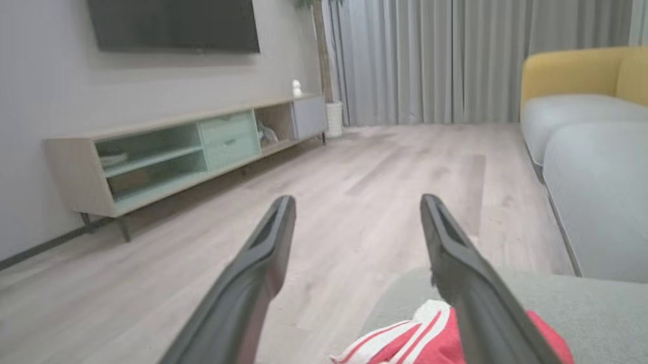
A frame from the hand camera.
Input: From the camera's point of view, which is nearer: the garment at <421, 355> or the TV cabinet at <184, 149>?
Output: The garment.
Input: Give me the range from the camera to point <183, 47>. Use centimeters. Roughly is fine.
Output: About 204 cm.
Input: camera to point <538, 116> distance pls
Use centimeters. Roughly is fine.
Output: About 171 cm.
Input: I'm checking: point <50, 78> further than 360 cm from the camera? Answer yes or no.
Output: No.
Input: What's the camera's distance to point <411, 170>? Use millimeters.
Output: About 2050 mm.
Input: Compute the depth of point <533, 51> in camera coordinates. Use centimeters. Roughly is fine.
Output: About 293 cm.
